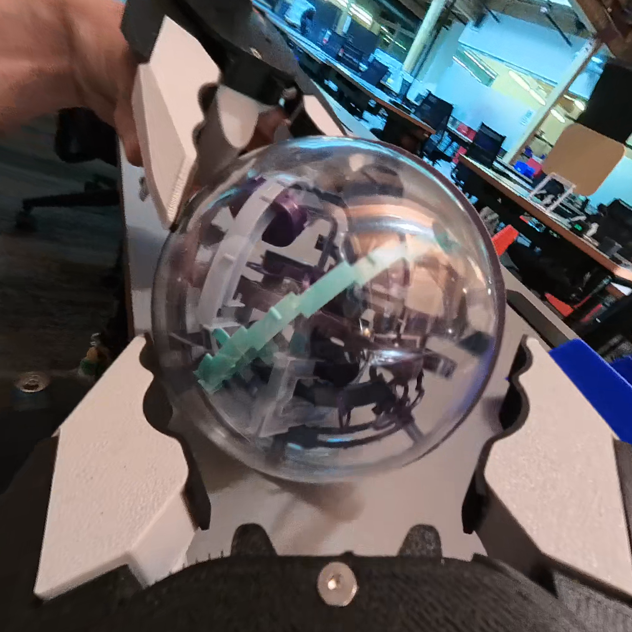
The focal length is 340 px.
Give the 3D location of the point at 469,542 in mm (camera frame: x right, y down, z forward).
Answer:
(99, 146, 196)

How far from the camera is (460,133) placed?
5.084 metres

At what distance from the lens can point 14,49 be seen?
0.698 ft

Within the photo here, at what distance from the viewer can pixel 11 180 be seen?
4.798ft

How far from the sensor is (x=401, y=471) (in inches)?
8.57

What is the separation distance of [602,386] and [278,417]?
0.270m

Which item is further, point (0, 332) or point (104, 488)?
point (0, 332)

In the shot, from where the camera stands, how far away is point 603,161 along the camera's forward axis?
157.0 centimetres

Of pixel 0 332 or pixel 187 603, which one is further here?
pixel 0 332

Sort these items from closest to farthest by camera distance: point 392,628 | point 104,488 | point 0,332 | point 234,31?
point 392,628 < point 104,488 < point 234,31 < point 0,332

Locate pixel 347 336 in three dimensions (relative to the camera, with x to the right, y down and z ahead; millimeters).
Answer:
(11, 8, 112)

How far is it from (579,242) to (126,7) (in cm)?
189.5

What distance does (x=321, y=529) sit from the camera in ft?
0.552

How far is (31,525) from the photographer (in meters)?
0.060

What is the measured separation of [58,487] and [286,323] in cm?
6.8

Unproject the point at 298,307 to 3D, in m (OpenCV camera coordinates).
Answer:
(-0.005, -0.002, 0.108)

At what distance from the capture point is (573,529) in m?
0.054

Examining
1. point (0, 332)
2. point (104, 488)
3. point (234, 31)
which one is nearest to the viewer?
point (104, 488)

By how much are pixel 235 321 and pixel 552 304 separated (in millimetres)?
3651

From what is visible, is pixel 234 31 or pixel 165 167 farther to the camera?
pixel 234 31

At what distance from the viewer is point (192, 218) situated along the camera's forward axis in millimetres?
130

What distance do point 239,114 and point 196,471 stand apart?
20.3cm

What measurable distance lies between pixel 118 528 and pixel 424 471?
214 mm
